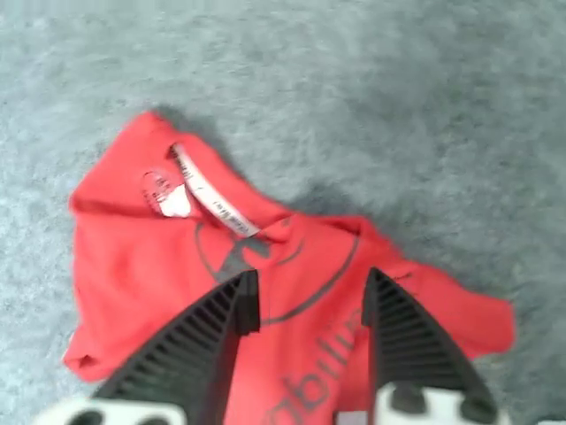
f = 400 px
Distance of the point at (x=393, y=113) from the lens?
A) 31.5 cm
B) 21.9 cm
B
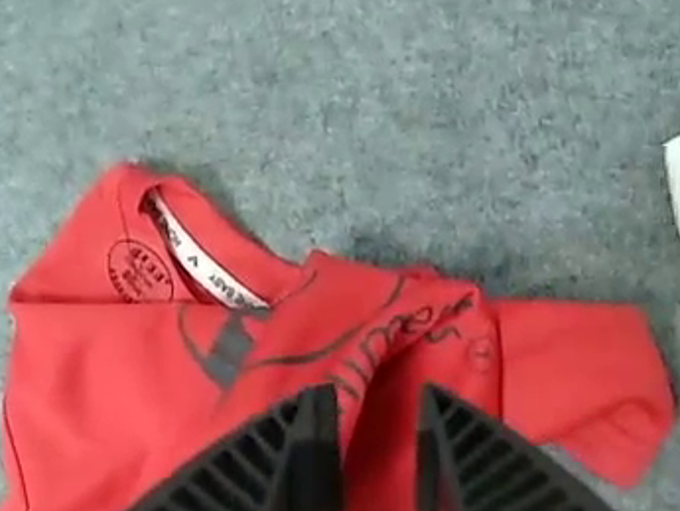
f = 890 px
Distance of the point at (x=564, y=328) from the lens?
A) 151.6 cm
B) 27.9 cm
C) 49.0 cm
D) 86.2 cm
B
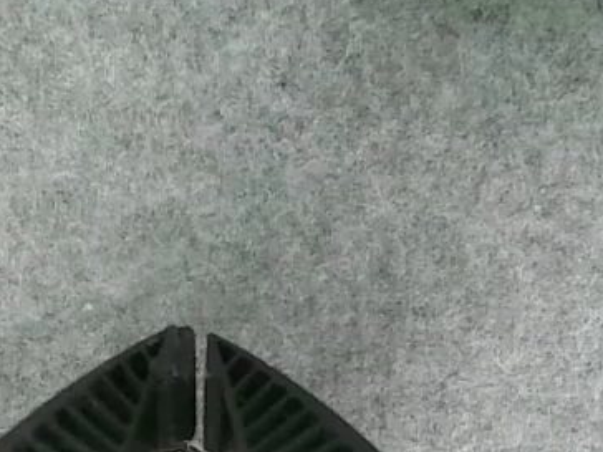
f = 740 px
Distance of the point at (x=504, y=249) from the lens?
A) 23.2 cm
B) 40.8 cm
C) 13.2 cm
A
